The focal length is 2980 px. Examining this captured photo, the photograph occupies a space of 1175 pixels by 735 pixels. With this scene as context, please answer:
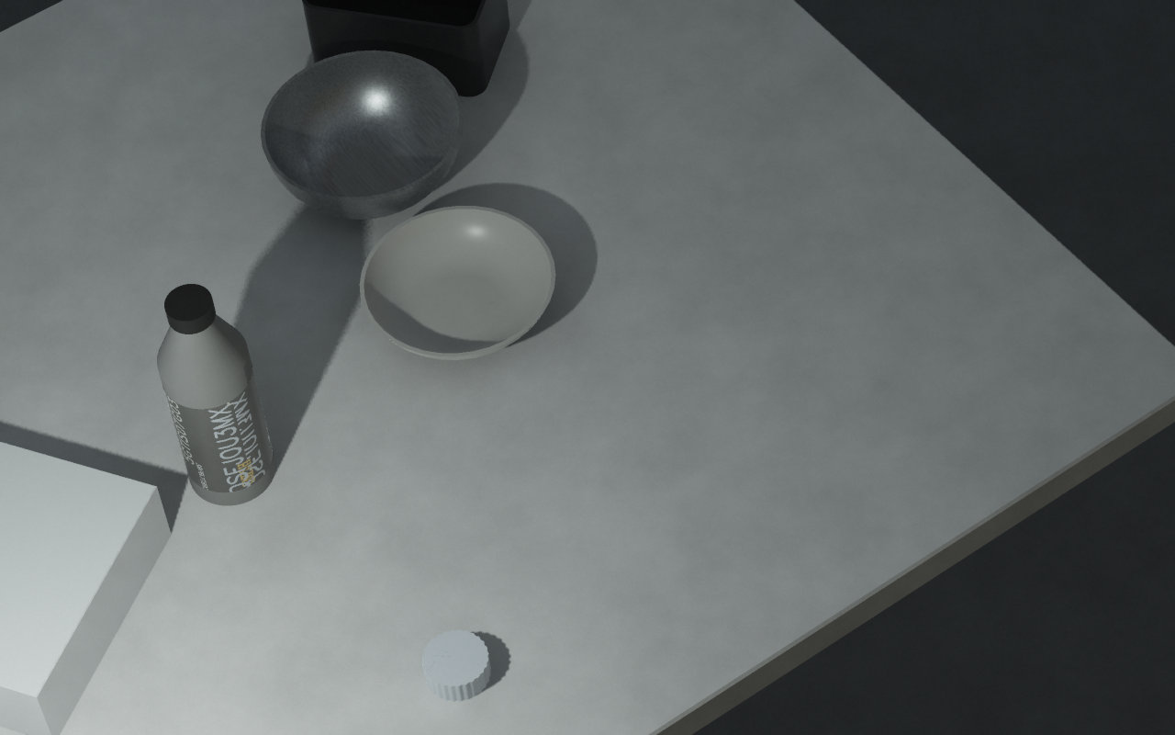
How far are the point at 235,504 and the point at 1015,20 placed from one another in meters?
1.384

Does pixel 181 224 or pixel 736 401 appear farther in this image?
pixel 181 224

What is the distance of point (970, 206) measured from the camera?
2.080 metres

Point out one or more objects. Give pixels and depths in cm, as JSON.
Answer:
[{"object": "bowl", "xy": [457, 282], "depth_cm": 206.1}]

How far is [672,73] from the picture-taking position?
217.7 centimetres

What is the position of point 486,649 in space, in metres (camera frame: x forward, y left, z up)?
(1.857, 0.063, -0.176)

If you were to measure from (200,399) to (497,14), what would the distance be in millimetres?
448

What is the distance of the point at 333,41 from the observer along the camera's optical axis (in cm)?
216.5

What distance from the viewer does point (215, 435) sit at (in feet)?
6.230

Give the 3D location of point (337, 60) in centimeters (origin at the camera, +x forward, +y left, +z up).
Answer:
(213.1, 17.9, 22.0)

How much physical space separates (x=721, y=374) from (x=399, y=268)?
23.9cm

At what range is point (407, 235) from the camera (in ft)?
6.771

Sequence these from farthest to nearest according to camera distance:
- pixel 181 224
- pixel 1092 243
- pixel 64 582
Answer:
1. pixel 1092 243
2. pixel 181 224
3. pixel 64 582

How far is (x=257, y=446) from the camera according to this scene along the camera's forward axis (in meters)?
1.931

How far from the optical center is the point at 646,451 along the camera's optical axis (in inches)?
77.40

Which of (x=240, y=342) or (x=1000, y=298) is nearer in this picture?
(x=240, y=342)

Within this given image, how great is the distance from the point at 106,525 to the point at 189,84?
1.443 ft

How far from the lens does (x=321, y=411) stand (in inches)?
78.89
